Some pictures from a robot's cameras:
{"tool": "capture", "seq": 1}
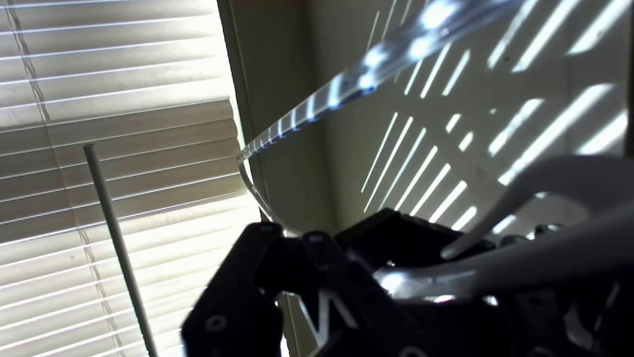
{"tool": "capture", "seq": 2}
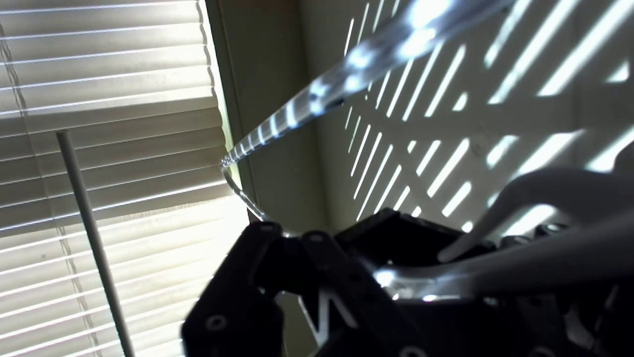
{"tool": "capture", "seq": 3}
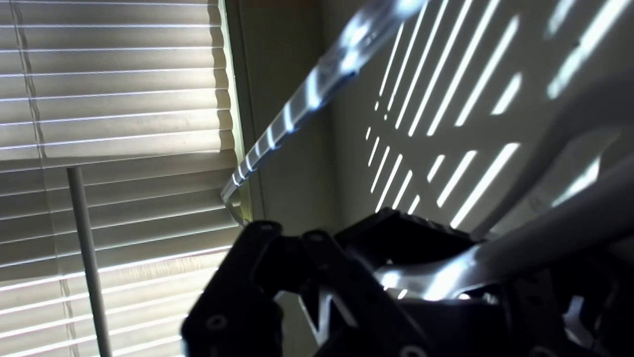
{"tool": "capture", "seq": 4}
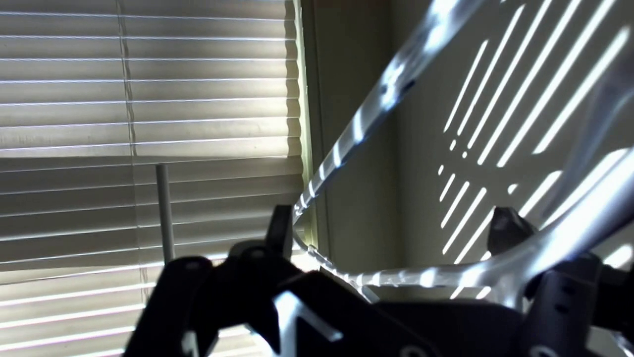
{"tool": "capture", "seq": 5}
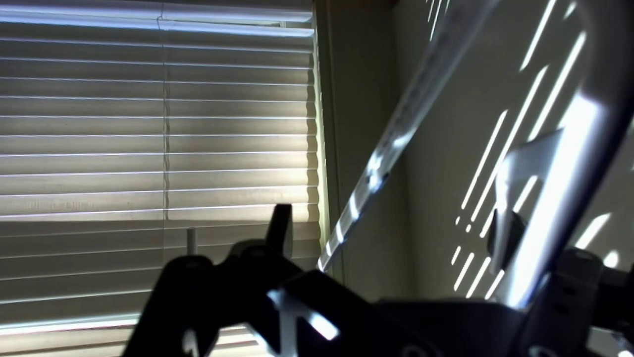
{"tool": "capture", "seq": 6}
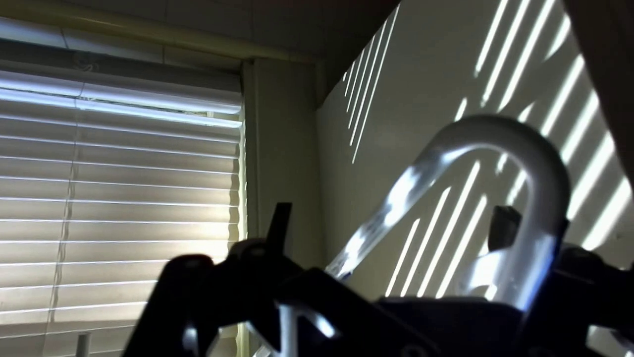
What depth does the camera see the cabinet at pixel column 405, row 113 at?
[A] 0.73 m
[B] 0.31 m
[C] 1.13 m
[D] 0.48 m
B
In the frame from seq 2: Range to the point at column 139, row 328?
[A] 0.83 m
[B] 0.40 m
B
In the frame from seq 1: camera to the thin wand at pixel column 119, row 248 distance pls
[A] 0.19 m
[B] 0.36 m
B
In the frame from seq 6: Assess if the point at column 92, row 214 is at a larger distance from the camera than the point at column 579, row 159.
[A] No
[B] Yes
B
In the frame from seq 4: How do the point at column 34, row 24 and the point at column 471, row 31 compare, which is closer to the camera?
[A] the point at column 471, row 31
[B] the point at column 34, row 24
A
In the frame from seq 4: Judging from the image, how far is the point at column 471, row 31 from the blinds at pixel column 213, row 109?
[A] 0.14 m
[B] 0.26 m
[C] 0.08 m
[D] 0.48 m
B
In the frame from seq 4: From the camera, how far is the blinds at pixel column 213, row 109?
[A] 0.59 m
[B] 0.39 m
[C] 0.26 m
B
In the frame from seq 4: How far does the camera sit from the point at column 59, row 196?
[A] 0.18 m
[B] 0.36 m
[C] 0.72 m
B
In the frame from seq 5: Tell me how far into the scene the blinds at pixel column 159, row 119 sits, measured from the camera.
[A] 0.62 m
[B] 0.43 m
B
